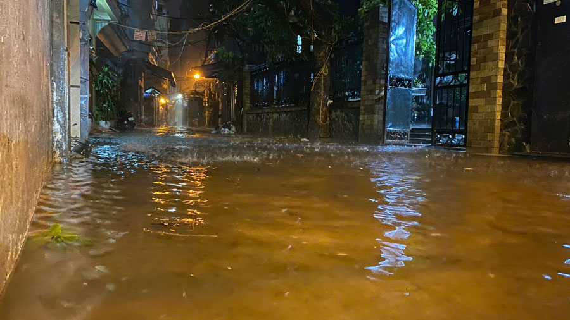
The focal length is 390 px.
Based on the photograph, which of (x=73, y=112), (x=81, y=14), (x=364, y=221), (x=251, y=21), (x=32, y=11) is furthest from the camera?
(x=251, y=21)

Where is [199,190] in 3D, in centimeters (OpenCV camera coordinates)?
(-73, 26, 336)

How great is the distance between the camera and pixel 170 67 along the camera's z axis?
4300 cm

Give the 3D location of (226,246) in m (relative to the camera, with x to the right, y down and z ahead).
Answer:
(-0.29, 0.43, 1.92)

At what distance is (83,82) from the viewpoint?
8.19m

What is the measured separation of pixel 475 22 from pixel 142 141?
8.28m

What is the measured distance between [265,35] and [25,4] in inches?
560

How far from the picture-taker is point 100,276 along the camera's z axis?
5.04ft

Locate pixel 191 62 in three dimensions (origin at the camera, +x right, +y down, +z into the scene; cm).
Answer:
(-1002, -1050, 4209)

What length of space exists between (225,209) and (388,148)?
282 inches

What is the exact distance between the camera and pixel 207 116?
3428 centimetres

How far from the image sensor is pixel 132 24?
72.8ft

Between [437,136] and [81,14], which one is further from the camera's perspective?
[437,136]

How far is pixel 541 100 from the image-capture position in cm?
700

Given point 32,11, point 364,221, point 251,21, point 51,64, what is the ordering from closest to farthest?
point 32,11
point 364,221
point 51,64
point 251,21

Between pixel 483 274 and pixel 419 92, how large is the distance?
1261cm

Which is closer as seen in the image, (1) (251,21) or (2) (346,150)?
(2) (346,150)

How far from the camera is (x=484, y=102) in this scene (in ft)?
25.7

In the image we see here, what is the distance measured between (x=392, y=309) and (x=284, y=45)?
542 inches

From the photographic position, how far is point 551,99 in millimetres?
6828

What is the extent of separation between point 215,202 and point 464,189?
2263 mm

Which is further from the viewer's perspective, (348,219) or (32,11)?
(348,219)

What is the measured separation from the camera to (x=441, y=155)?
7340 mm
